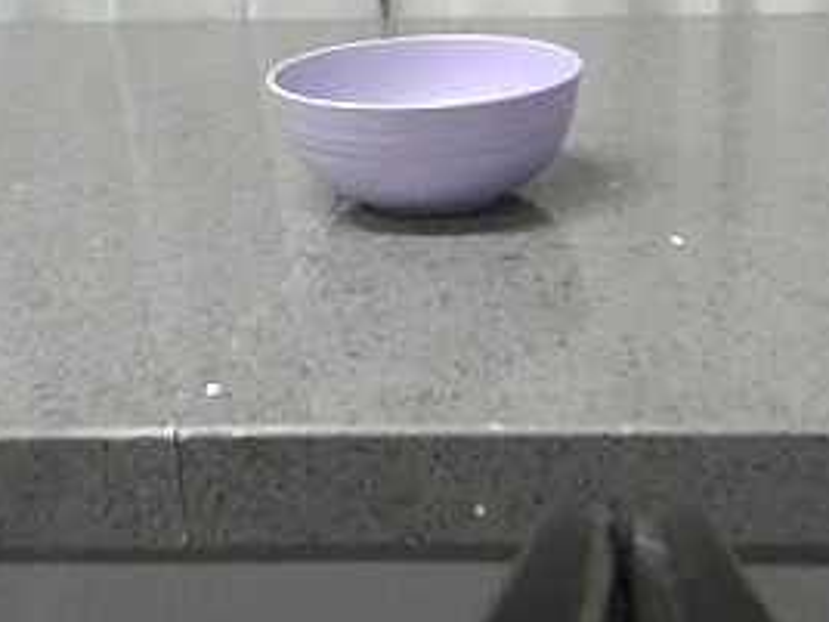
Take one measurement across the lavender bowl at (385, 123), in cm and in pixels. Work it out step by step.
Physical size ~ 11.4 cm
Edges: (286, 123), (570, 123)
Size in the image = 570 - 286 = 284 px
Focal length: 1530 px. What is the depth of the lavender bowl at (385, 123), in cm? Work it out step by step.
Distance = focal length * physical size / size in the image = 1530 * 11.4 / 284 = 61.4 cm
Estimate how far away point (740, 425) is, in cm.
45.3
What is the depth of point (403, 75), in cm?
70.4
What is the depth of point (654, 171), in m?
0.69
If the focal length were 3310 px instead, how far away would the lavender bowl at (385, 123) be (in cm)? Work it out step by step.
Distance = focal length * physical size / size in the image = 3310 * 11.4 / 284 = 132.9 cm
